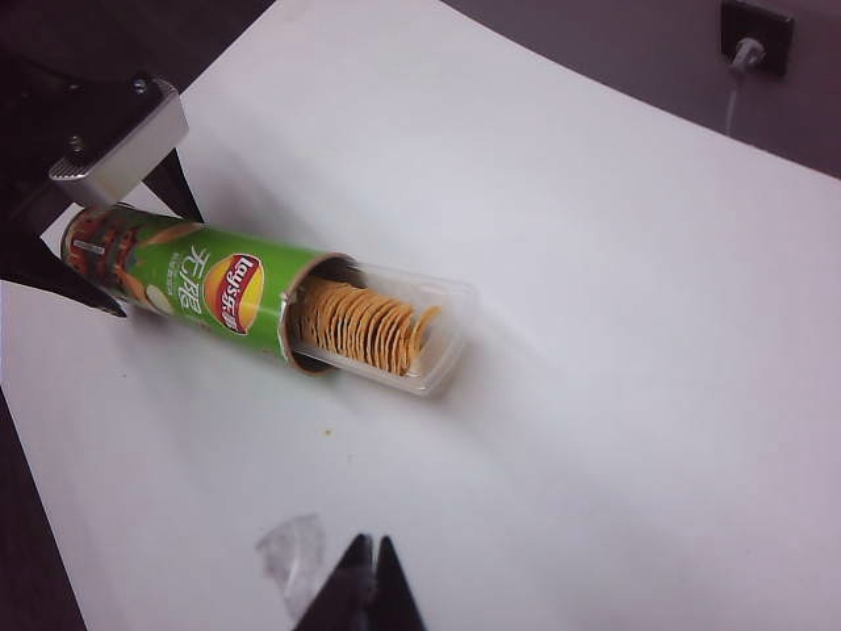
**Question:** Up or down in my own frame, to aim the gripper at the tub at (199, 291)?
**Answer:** down

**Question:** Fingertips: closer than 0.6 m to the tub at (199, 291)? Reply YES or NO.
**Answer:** YES

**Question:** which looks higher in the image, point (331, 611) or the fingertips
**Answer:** the fingertips

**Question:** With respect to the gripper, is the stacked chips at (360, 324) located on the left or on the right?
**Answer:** left

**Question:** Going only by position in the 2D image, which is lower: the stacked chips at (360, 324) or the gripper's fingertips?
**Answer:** the gripper's fingertips

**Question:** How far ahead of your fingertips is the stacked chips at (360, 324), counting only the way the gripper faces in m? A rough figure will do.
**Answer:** 0.19 m

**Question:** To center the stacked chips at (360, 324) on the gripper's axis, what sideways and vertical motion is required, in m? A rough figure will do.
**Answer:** left: 0.03 m, down: 0.08 m

